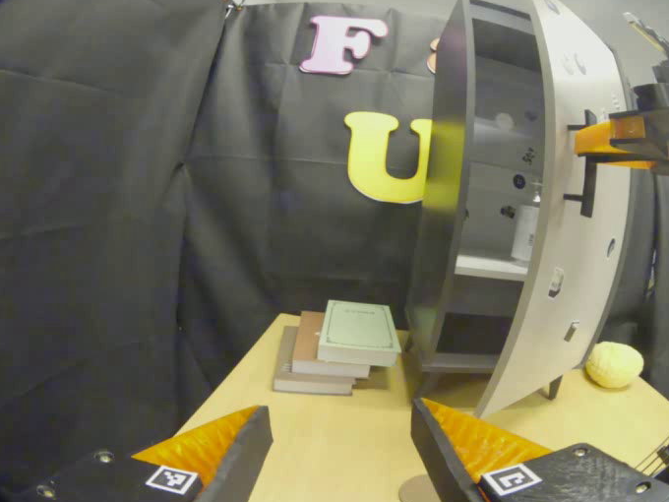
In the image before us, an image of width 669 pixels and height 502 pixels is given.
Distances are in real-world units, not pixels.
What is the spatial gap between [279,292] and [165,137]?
0.659 m

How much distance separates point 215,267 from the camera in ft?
3.136

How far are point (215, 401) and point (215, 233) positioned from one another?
1.968ft

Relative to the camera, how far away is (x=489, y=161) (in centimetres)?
73.0

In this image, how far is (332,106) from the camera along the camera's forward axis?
911 mm

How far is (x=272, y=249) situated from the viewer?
0.970 meters

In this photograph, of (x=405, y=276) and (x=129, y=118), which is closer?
(x=129, y=118)

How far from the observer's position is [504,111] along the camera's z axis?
2.291 ft

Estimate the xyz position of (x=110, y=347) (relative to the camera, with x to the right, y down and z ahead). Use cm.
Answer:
(-57.2, 27.8, 61.5)

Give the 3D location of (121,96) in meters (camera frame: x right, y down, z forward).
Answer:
(-0.527, -0.430, 0.549)

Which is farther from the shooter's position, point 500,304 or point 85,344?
point 500,304

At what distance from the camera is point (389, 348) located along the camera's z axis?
617mm

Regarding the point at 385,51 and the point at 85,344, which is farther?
the point at 385,51

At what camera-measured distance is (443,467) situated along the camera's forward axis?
85 millimetres

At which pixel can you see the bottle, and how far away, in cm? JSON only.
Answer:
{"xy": [525, 231], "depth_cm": 55.5}

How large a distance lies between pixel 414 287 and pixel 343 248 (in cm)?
29.5

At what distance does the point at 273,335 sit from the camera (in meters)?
0.847

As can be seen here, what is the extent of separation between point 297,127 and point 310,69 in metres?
0.258
